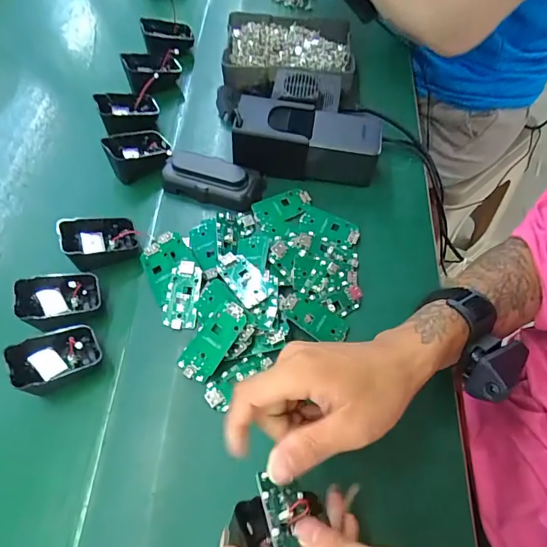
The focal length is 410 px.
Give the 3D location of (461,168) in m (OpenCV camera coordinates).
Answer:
(0.346, -0.189, 0.763)

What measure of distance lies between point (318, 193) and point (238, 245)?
119 mm

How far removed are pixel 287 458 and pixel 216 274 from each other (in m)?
0.21

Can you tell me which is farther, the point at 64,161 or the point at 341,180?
the point at 64,161

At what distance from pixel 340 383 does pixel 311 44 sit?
1.575ft

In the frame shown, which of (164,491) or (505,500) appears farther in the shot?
(505,500)

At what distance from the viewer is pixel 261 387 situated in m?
0.24

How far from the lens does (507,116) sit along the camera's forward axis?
2.198ft

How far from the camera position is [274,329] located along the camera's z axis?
13.93 inches

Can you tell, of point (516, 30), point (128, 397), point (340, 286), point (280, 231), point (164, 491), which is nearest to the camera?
point (164, 491)

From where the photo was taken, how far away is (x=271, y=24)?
571 mm

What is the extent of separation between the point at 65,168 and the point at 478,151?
0.63 meters

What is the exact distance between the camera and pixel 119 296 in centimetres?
40.5

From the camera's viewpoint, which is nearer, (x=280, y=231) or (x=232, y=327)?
(x=232, y=327)

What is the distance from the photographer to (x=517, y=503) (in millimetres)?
342

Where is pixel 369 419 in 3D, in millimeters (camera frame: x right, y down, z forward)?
(59, 90, 238)

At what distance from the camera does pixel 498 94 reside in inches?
26.23

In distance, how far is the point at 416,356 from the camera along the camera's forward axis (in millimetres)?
272

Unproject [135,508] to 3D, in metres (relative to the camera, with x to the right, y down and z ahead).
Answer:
(-0.106, 0.180, 0.295)

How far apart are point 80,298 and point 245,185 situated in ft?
0.66

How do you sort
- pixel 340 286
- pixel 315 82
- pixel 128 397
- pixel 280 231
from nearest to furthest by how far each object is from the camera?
pixel 128 397
pixel 340 286
pixel 280 231
pixel 315 82

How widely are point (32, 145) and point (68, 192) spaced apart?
0.08 m

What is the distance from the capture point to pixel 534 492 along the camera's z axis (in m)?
0.34
